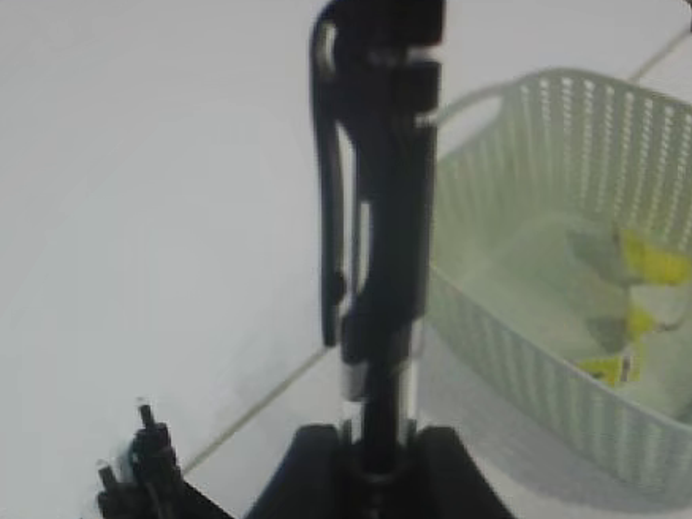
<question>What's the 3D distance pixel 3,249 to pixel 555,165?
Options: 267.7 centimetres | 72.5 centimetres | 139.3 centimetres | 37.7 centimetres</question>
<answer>37.7 centimetres</answer>
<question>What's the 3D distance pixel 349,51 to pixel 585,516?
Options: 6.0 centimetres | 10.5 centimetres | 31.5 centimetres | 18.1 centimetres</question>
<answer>31.5 centimetres</answer>
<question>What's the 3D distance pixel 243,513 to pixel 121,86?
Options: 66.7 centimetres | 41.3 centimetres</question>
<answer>41.3 centimetres</answer>
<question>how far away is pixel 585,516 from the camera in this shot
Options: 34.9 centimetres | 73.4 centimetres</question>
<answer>34.9 centimetres</answer>
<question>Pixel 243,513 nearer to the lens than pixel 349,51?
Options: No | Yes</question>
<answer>No</answer>
